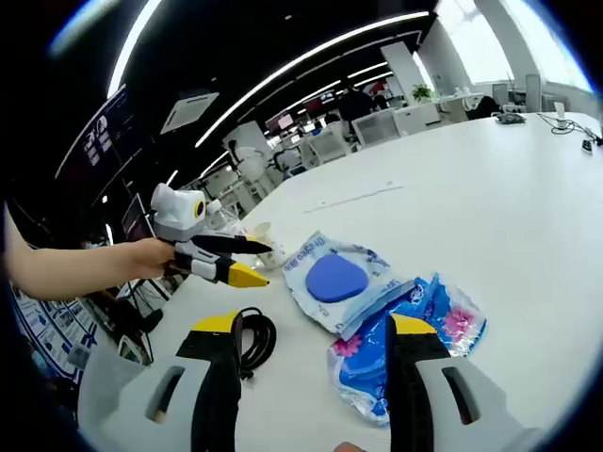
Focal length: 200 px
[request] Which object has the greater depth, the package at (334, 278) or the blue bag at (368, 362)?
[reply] the package
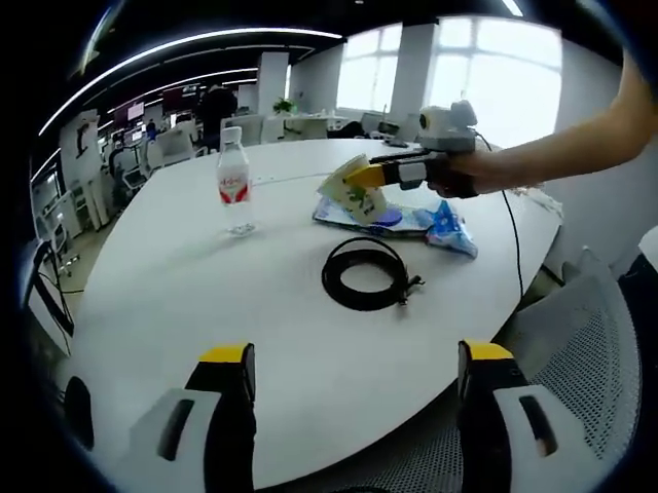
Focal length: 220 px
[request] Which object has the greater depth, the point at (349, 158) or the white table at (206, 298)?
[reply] the point at (349, 158)
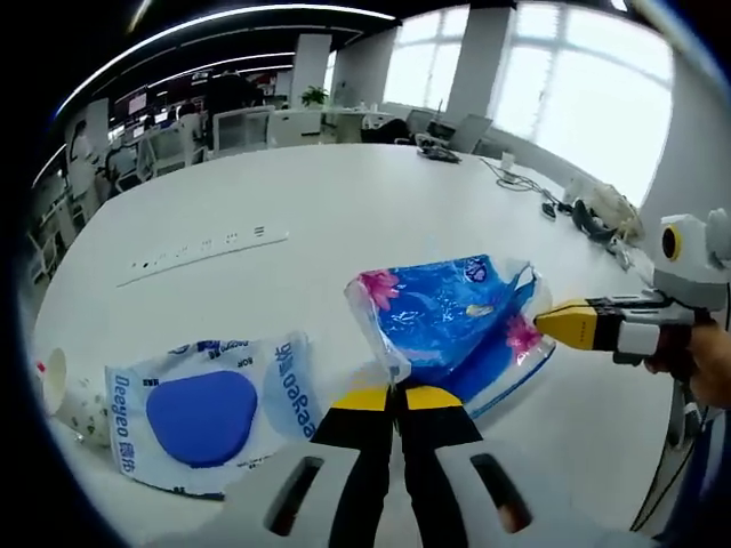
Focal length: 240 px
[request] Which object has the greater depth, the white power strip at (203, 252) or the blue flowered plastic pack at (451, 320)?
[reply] the white power strip
